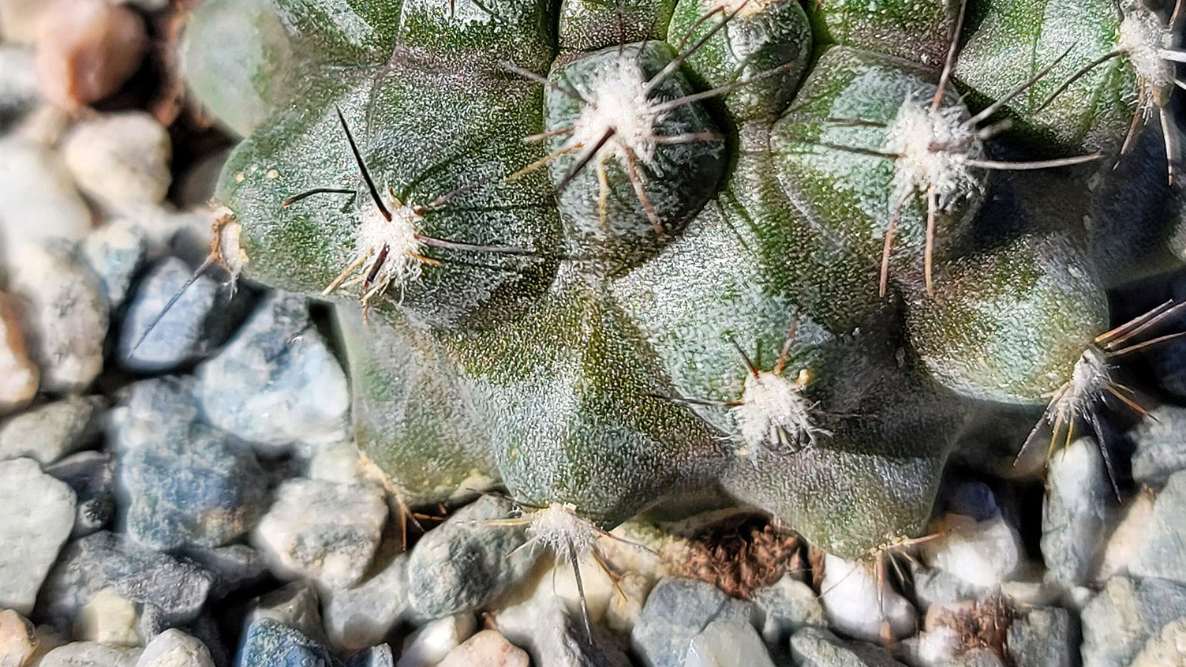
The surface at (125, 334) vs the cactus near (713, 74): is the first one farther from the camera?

Yes

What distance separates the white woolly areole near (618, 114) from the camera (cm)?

It's roughly 9.0 centimetres from the lens.

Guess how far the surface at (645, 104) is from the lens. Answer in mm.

I'd estimate 91 millimetres.

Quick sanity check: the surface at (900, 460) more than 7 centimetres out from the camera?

Yes

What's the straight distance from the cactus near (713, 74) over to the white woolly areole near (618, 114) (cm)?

approx 0.7 centimetres

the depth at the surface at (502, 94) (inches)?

The camera is 3.9 inches from the surface at (502, 94).

